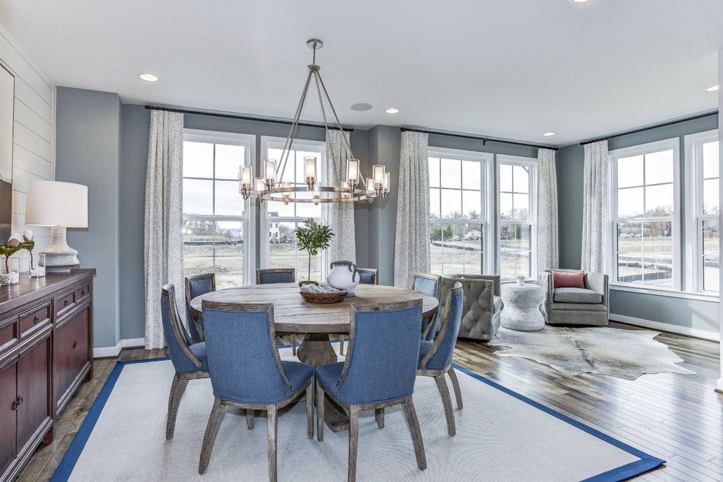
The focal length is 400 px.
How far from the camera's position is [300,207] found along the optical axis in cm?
523

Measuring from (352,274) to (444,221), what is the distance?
10.6ft

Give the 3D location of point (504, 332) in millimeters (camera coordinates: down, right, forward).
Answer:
(1183, 1843, 5129)

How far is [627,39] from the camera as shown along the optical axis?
3002 mm

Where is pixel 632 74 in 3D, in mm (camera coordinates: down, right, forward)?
(-1533, 2504, 3666)

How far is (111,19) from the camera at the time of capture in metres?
2.71

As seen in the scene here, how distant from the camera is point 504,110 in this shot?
4.71 metres

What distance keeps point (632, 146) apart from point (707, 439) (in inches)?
177

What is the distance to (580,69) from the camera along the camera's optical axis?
3.54 metres

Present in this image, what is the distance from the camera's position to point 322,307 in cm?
255

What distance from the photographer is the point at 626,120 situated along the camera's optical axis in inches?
203

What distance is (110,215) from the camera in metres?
4.06

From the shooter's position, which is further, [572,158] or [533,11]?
[572,158]

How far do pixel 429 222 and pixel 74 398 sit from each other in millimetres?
4306

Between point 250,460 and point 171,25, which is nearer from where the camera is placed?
point 250,460

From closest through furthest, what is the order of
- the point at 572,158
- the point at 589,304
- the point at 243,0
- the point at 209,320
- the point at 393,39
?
1. the point at 209,320
2. the point at 243,0
3. the point at 393,39
4. the point at 589,304
5. the point at 572,158

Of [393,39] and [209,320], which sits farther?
[393,39]

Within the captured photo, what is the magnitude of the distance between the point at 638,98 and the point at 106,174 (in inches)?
224

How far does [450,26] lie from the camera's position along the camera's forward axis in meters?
2.83

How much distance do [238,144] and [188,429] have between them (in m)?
3.39

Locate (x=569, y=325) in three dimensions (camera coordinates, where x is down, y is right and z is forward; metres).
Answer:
(1.19, 2.94, 5.62)

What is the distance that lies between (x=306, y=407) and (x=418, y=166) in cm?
359

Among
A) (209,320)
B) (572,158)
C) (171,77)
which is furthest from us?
(572,158)
